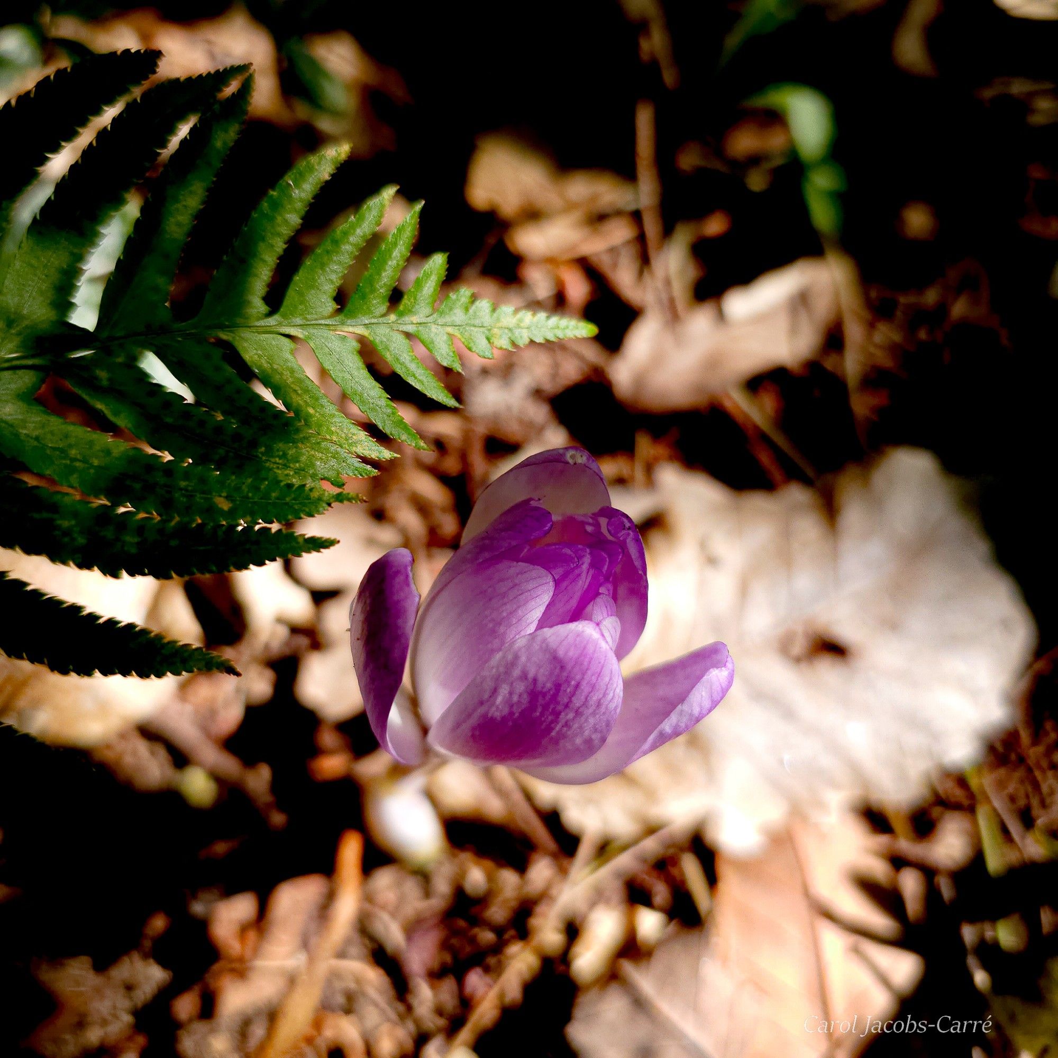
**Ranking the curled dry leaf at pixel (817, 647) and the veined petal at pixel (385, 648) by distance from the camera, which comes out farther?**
The curled dry leaf, it's more distant.

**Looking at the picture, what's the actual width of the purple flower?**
It's about 56 millimetres across.

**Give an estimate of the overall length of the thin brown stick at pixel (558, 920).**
I'd say 62 millimetres.

